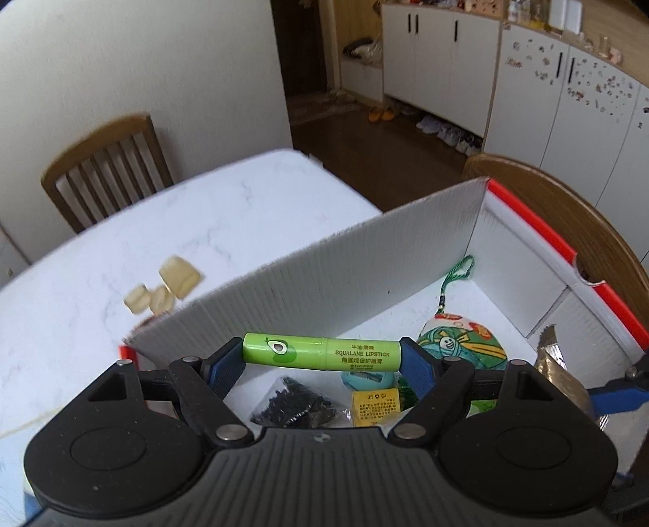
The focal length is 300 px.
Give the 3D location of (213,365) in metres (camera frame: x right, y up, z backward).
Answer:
(-0.040, -0.035, -0.104)

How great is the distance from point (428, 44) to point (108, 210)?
6.641ft

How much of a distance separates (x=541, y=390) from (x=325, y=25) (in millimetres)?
3069

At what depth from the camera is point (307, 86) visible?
254.8cm

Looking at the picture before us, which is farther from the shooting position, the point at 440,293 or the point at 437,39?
the point at 437,39

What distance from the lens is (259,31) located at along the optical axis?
0.82 m

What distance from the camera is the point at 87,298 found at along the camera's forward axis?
302 mm

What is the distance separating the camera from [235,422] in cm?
6.4

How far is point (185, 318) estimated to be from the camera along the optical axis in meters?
0.15

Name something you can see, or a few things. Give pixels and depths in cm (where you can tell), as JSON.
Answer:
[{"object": "white marble table", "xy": [162, 211], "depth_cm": 39.2}, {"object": "white cardboard box", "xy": [325, 260], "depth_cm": 18.1}, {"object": "green cord", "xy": [443, 290]}, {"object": "green lipstick tube", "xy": [323, 352], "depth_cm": 13.6}, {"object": "yellow label", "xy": [375, 408], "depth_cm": 18.0}]

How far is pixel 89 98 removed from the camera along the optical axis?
0.66 metres

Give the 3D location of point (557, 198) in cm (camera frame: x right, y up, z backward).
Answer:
(33.3, 10.1, -32.2)

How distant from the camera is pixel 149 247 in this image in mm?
347

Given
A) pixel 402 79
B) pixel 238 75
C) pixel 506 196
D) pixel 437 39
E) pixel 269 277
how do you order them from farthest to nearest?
pixel 402 79, pixel 437 39, pixel 238 75, pixel 506 196, pixel 269 277

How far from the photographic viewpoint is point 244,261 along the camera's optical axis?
0.32 m

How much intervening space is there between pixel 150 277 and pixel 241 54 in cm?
95.6

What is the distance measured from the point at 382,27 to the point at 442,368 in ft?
8.25

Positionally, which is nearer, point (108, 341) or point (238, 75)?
point (108, 341)
